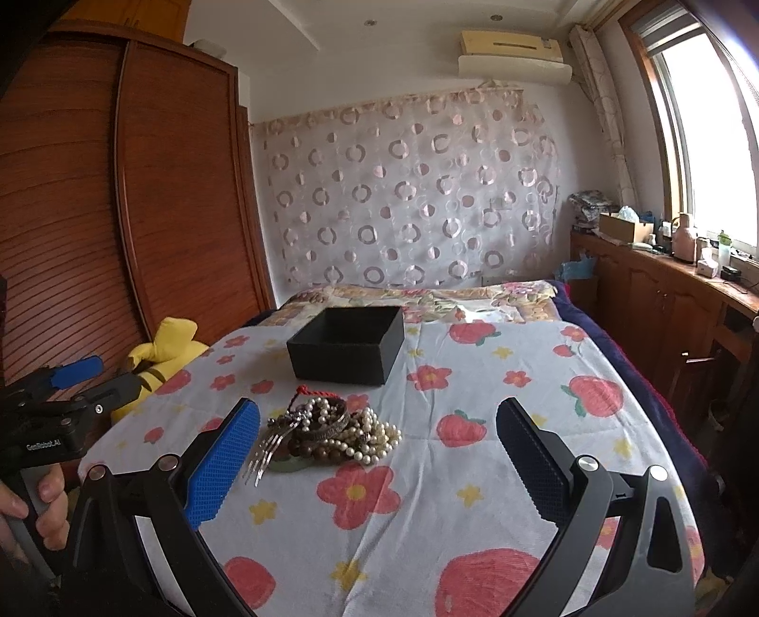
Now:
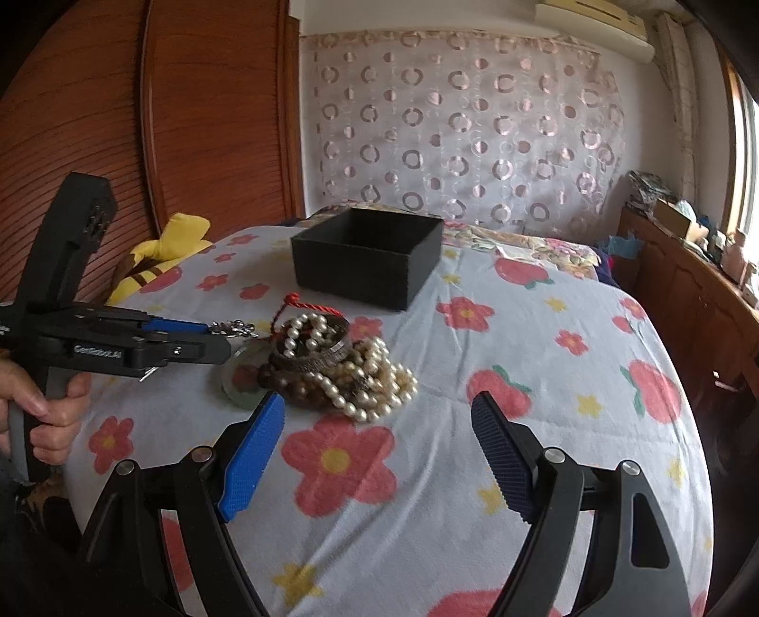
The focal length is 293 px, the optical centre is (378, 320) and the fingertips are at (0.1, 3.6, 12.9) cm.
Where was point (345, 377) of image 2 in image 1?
[350, 437]
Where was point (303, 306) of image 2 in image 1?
[311, 394]
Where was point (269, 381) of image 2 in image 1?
[299, 450]
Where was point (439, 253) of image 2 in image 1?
[403, 333]
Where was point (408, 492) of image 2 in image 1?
[409, 502]
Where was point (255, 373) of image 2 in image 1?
[285, 446]
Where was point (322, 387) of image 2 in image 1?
[337, 447]
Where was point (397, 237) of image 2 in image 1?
[368, 331]
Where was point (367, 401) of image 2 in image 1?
[369, 450]
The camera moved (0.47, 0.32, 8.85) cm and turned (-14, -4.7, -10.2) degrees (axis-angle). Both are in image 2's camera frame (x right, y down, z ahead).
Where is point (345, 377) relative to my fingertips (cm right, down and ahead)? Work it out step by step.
Match in image 1: (350, 437)
Lens distortion: too large to triangulate
Depth ≈ 18.2 cm
Right of the camera = (x − centre x) × depth ÷ focal length = (345 − 378) × 18.2 ÷ 293 = -2.0 cm
Down from the camera = (y − centre y) × depth ÷ focal length = (377 − 320) × 18.2 ÷ 293 = 3.5 cm
Offset = (right, down, depth) − fingertips = (-2.0, 3.5, 18.2) − (0.1, 3.6, 12.9) = (-2.1, -0.1, 5.3) cm
If I closed now, would that point be between the fingertips? no
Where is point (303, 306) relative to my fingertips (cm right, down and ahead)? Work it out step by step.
Match in image 1: (311, 394)
Lens distortion: too large to triangulate
Depth ≈ 21.8 cm
Right of the camera = (x − centre x) × depth ÷ focal length = (303 − 378) × 21.8 ÷ 293 = -5.6 cm
Down from the camera = (y − centre y) × depth ÷ focal length = (306 − 320) × 21.8 ÷ 293 = -1.0 cm
Offset = (right, down, depth) − fingertips = (-5.6, -1.0, 21.8) − (0.1, 3.6, 12.9) = (-5.7, -4.6, 8.9) cm
If I closed now, would that point be between the fingertips? no
